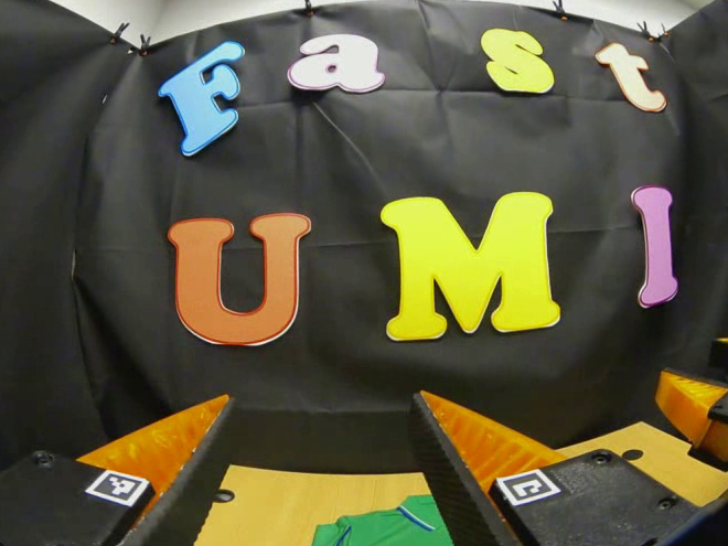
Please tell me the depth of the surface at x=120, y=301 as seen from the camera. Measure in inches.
23.1
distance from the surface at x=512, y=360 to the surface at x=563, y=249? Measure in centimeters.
25.8
